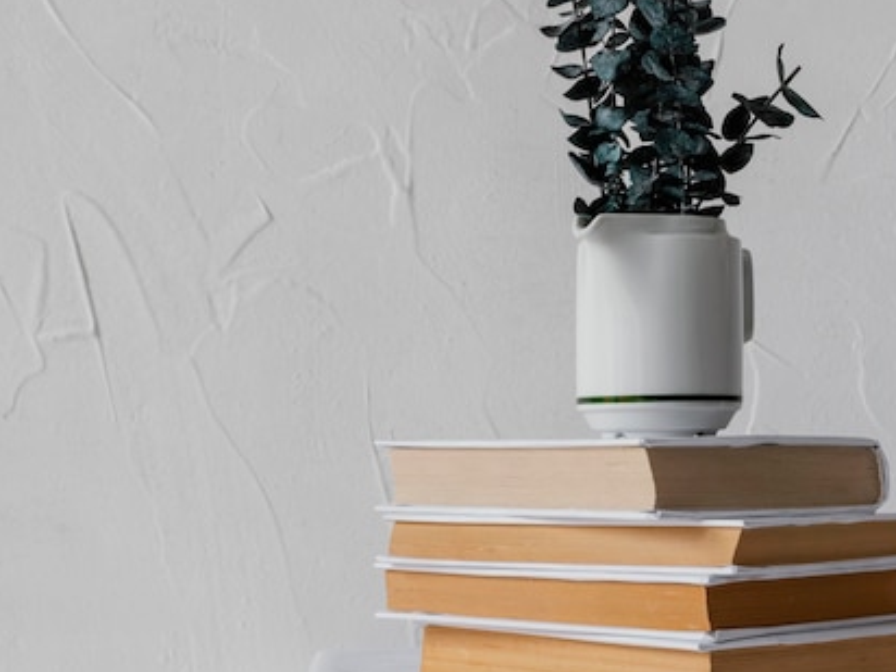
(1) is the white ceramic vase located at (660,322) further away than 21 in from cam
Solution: Yes.
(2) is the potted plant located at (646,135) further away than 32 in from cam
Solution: Yes.
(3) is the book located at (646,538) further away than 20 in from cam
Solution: Yes.
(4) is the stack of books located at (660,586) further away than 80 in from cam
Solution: No.
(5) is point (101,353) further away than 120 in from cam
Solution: No.
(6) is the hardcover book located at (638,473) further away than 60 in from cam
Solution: No.
